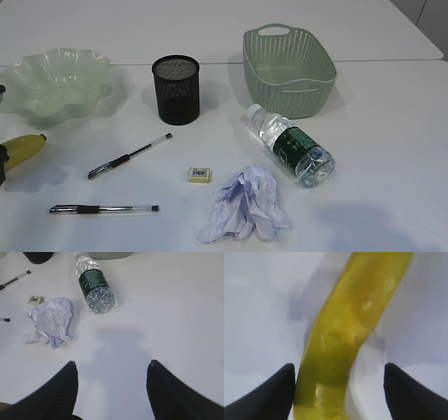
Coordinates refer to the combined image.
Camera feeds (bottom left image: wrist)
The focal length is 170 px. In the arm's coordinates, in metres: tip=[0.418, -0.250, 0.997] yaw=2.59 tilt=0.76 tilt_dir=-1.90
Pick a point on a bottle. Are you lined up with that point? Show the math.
Bottle: at (95, 285)
Going straight down, the gripper lands at: (132, 377)
Offset right in the picture ≈ -0.063 m
Offset up in the picture ≈ 0.179 m
Picture right, in the arm's axes = (cos(yaw), sin(yaw)) = (cos(2.59), sin(2.59)) = (-0.852, 0.524)
Picture up, in the arm's axes = (-sin(yaw), cos(yaw)) = (-0.524, -0.852)
Move = offset right · picture right + offset up · picture up = -0.063 · (-0.852, 0.524) + 0.179 · (-0.524, -0.852) = (-0.040, -0.186) m
Target = tip + move = (0.418, -0.250) + (-0.040, -0.186) = (0.378, -0.436) m
Length of the move = √((-0.040)² + (-0.186)²) = 0.190 m
Lined up (within 0.02 m)? 0.190 ≥ 0.02, so no
